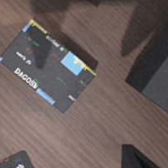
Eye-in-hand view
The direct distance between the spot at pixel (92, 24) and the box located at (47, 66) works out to 57mm.
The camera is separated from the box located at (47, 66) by 201mm.
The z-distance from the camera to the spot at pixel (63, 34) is 219mm.
